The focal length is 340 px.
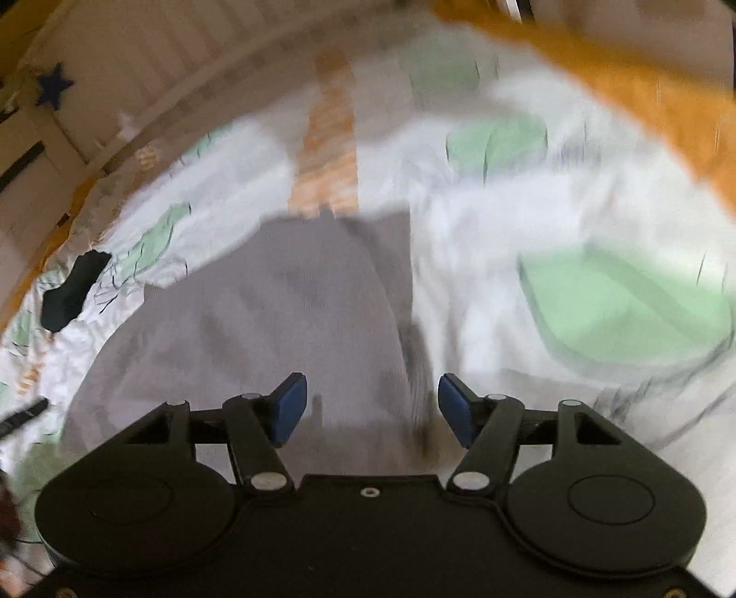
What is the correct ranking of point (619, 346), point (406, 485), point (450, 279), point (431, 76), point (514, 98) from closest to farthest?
point (406, 485), point (619, 346), point (450, 279), point (514, 98), point (431, 76)

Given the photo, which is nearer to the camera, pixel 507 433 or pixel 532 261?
pixel 507 433

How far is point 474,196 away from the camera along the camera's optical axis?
10.72 inches

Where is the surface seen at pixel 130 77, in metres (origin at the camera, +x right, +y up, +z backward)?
(-0.997, 0.928, -0.916)

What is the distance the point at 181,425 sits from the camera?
7.2 centimetres

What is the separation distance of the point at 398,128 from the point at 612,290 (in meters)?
0.365

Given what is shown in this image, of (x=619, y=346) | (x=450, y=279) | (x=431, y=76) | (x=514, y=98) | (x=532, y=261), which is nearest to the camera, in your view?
(x=619, y=346)

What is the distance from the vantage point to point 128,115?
40.88 inches

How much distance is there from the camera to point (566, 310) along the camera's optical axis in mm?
164

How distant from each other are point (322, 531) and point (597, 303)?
17.3 centimetres

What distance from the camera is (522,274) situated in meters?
0.189

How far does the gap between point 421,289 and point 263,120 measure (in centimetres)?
71.4

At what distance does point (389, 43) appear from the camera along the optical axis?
78.6cm

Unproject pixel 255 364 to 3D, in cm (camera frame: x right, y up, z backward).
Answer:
(-8.5, -4.5, -23.8)

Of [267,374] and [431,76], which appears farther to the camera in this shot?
[431,76]

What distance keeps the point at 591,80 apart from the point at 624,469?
1.570 feet

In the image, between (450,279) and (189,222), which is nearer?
(450,279)

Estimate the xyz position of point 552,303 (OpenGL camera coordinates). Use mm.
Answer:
(99, 0, -170)

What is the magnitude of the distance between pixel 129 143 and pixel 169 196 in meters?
0.800

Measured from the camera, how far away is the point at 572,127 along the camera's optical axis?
0.932ft

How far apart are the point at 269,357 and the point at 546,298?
0.187 metres

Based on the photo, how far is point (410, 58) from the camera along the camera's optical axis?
62.7cm

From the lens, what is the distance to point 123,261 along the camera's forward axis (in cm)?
61.9
